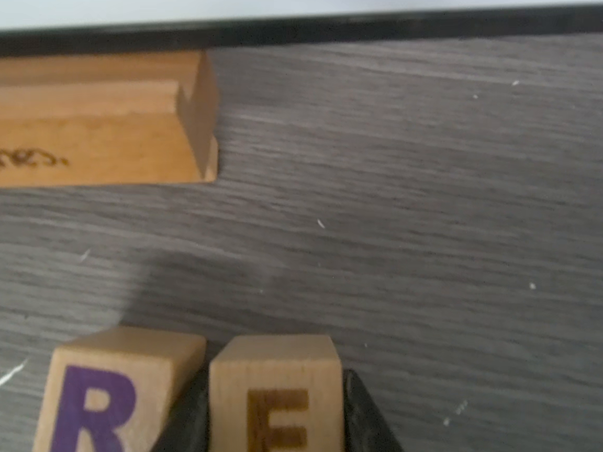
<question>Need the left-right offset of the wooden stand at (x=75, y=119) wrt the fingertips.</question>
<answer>4.0 centimetres to the left</answer>
